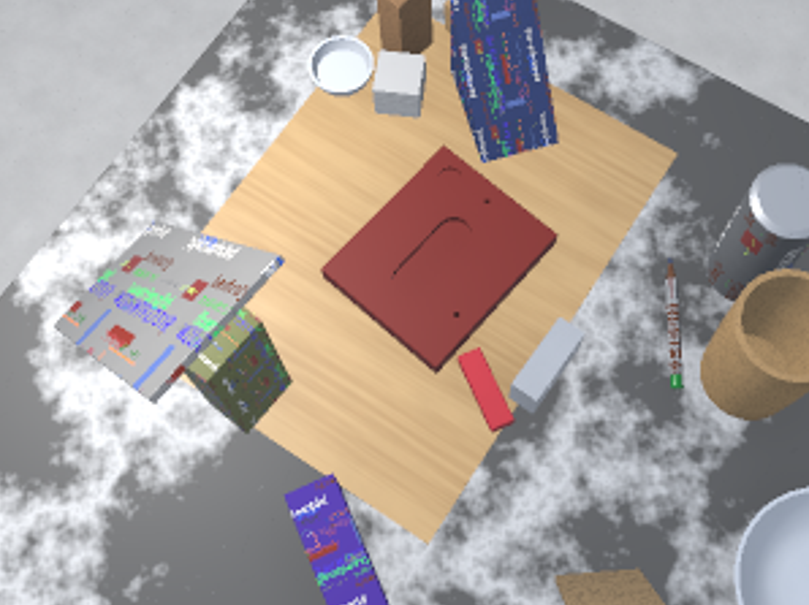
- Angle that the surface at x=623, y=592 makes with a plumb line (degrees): 21 degrees
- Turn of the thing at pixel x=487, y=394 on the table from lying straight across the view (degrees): 67 degrees
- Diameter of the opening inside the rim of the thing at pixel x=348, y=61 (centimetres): 5 centimeters
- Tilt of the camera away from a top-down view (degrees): 19 degrees
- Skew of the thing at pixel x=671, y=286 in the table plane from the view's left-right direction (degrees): 88 degrees
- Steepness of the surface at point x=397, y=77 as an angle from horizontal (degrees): 1 degree
